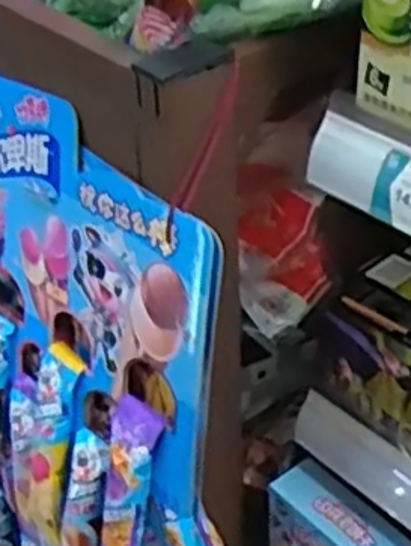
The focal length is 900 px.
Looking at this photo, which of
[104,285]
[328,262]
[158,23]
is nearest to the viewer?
[158,23]

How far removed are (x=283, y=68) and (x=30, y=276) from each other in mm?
236

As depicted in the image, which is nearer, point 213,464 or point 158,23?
point 158,23

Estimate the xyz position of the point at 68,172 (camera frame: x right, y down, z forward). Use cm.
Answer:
(-8.8, -6.5, 58.5)

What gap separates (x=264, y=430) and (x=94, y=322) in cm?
22.0

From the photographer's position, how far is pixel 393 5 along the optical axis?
1.517ft

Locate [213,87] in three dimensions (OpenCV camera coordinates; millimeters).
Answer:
(4, -101, 490)

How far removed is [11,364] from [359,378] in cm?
25.9

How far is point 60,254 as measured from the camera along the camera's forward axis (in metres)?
0.604

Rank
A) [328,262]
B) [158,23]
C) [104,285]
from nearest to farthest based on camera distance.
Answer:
[158,23] → [104,285] → [328,262]

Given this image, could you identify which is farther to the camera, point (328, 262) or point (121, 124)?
point (328, 262)

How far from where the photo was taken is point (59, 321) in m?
0.671

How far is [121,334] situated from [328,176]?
0.165 metres

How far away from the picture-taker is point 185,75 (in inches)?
18.76

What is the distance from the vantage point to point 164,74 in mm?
476

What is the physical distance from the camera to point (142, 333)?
0.548 m

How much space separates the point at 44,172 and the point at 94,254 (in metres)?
0.074

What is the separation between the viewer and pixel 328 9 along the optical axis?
493 millimetres

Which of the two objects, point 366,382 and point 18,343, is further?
point 18,343

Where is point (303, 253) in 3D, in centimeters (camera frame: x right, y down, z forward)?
(7.3, -1.5, 66.6)

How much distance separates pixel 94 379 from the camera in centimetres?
60.1

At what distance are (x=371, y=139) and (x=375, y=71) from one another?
38 mm

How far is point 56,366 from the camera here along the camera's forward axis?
62.8cm
